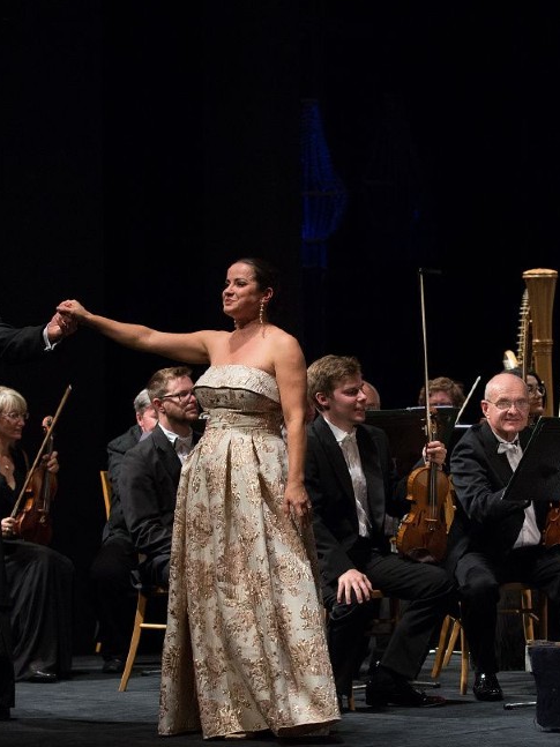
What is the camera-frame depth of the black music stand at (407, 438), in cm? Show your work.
Edges: (365, 423), (454, 423)
Real span parallel to the image plane ≈ 34.4 cm
Apparent span = 454 - 365 = 89 px
Focal length ≈ 3540 px
Depth = focal length · real span / apparent span = 3540 · 34.4 / 89 = 1368.3 cm
